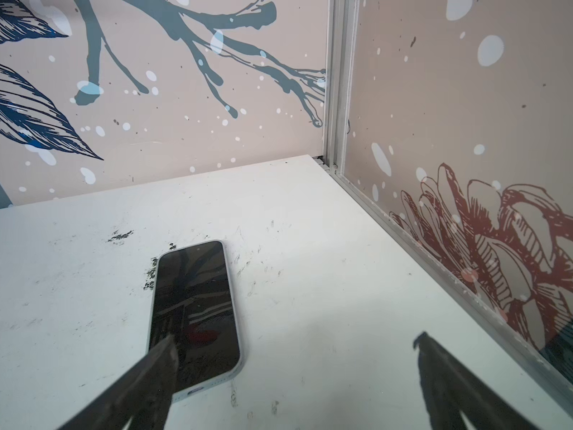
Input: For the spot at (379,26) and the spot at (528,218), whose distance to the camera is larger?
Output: spot at (379,26)
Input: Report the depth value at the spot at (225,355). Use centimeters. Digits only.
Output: 19.9
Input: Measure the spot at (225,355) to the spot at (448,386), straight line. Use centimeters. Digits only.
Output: 16.9
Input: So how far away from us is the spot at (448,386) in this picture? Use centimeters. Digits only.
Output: 7.4
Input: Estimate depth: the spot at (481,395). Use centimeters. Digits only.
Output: 6.4
